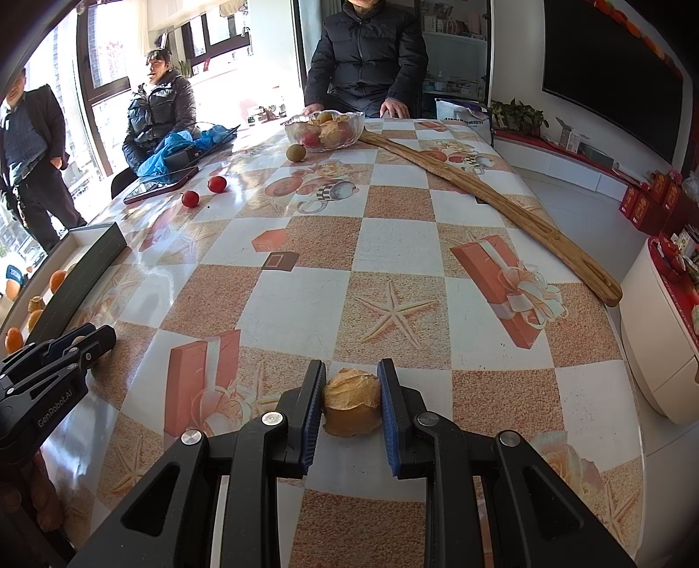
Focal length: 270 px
i need the depth for the surface at (545, 109)
[1] 1247 millimetres
[2] 595 millimetres
-> 1
please estimate depth for the surface at (346, 485)
[1] 136 millimetres
[2] 197 millimetres
[3] 93 millimetres
-> 3
In this picture, how far from the camera is the surface at (136, 400)?
[1] 55 millimetres
[2] 252 millimetres
[3] 540 millimetres
[4] 117 millimetres
-> 4
